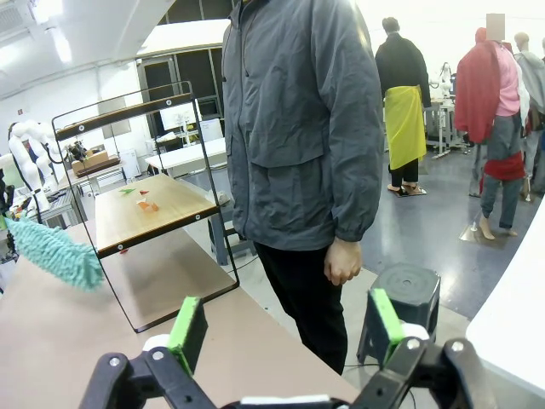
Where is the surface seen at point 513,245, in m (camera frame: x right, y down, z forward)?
(1.721, 0.248, 1.708)

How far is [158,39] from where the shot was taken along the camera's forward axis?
16.924ft

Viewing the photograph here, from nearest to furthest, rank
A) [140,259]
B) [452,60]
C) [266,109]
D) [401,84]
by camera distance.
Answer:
1. [266,109]
2. [140,259]
3. [401,84]
4. [452,60]

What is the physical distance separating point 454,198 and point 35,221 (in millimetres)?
3679

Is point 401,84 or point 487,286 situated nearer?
point 487,286

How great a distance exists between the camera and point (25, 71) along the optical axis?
11.266ft

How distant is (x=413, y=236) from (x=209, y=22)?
233.15 inches

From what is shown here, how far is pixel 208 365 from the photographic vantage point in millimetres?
384

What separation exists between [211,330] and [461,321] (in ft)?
4.64

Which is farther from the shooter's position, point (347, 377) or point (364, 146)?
point (347, 377)

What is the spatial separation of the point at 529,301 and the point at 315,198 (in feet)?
1.53

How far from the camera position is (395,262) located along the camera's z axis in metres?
1.94

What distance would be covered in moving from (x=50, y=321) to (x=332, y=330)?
0.73 metres

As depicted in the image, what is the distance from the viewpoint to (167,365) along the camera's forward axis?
89mm

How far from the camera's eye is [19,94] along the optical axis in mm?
4126

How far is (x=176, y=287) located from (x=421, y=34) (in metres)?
5.80

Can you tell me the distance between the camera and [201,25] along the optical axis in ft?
18.09

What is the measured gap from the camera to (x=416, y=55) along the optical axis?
241.5 centimetres

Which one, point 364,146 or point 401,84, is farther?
point 401,84

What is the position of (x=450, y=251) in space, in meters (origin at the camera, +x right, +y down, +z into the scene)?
(1.239, 0.282, 1.877)

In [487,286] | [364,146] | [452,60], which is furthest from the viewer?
[452,60]

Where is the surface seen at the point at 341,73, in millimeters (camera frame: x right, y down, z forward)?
(120, -241, 493)

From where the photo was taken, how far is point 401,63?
8.001ft
